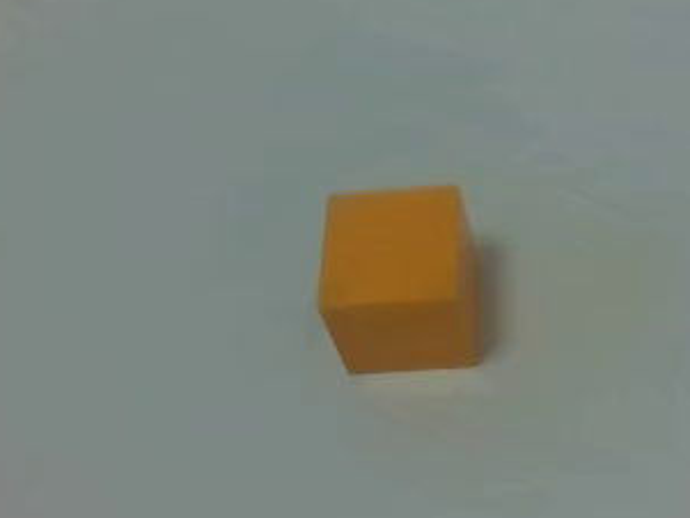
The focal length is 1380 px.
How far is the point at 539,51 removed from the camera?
47.7 cm

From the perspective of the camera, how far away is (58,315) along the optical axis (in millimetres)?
459

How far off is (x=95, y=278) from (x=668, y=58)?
206 mm

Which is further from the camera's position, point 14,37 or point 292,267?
point 14,37

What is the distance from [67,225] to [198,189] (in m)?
0.05

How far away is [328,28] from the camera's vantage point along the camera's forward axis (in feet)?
1.67

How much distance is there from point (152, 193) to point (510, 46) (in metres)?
0.14

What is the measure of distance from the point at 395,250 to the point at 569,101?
0.11 metres

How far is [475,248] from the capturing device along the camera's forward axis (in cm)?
43.4

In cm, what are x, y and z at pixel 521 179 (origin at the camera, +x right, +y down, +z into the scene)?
(5.7, -2.6, 44.6)

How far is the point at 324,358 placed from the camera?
42.3cm

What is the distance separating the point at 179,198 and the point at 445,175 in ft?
0.31

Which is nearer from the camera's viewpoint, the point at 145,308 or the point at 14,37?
the point at 145,308

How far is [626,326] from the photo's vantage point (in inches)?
15.93

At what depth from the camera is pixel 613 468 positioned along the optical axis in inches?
14.94

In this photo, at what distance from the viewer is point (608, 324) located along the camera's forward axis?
0.41m

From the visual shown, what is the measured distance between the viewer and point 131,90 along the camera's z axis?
0.52m

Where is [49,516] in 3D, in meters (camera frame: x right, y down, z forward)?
(-0.088, 0.077, 0.413)

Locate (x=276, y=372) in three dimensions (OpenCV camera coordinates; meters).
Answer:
(-0.021, 0.035, 0.424)

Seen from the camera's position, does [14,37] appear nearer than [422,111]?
No

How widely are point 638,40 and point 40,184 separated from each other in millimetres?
217
